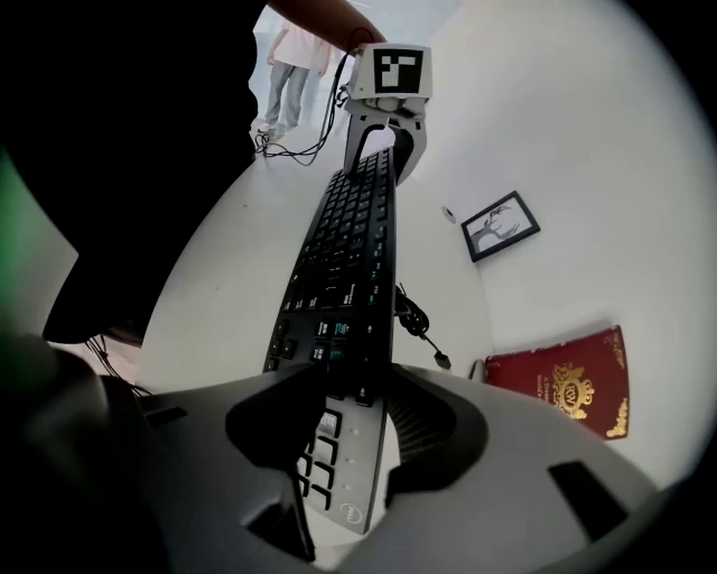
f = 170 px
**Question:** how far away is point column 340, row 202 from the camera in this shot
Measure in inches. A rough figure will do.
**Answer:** 7 in.

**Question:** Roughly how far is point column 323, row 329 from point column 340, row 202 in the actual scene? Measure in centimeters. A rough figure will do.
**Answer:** 14 cm.

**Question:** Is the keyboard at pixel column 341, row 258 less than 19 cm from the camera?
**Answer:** Yes.

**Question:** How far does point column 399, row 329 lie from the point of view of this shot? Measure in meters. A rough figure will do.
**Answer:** 0.23 m.

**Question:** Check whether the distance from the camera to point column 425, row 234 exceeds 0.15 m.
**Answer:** Yes.

